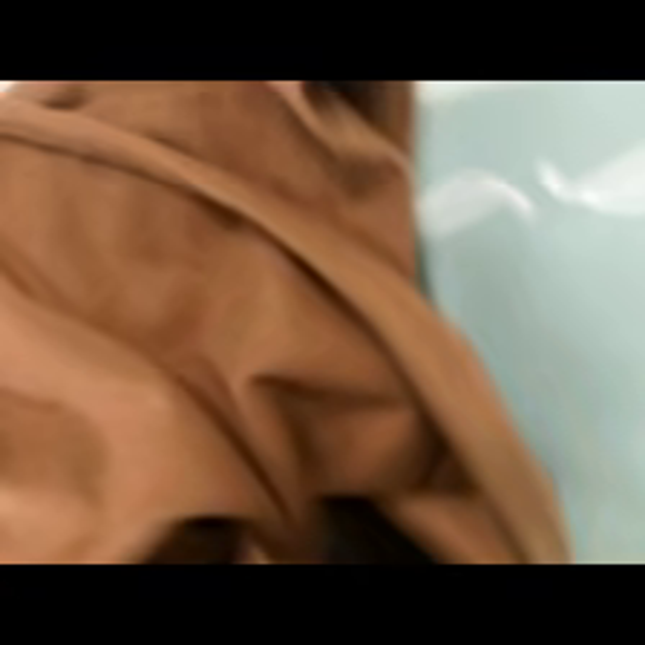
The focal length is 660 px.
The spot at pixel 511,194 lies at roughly 128 mm from the camera.
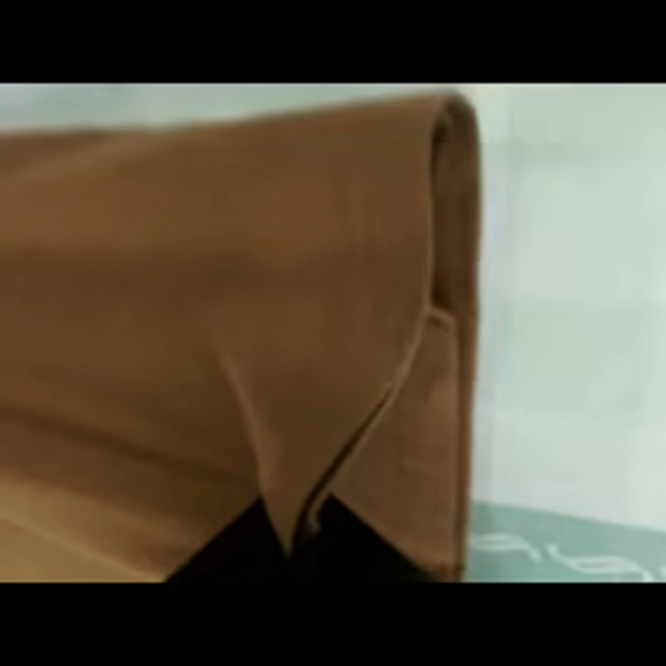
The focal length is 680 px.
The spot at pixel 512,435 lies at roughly 234 mm from the camera.
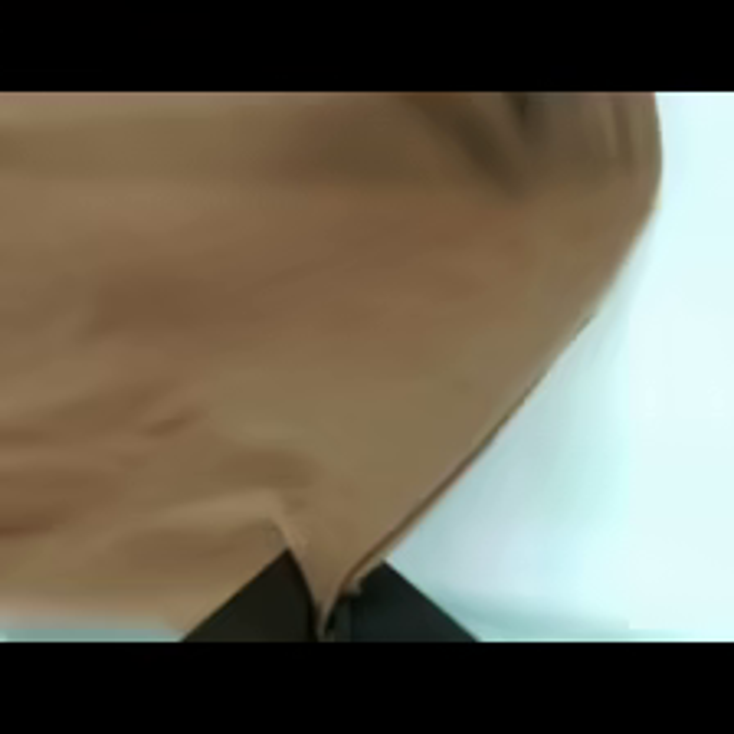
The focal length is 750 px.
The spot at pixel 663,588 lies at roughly 312 mm from the camera.
